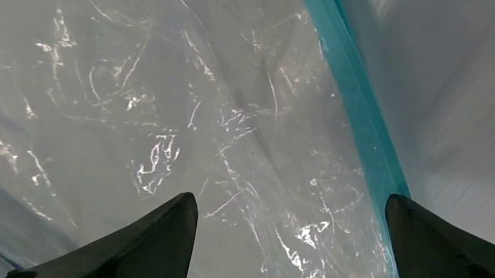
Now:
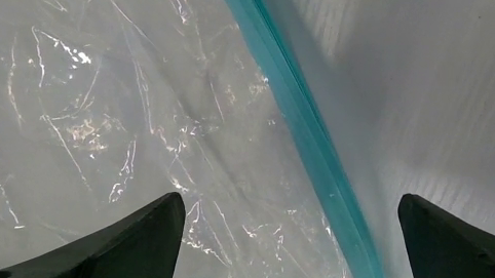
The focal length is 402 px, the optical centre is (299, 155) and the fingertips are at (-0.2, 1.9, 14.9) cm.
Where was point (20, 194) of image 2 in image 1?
[63, 180]
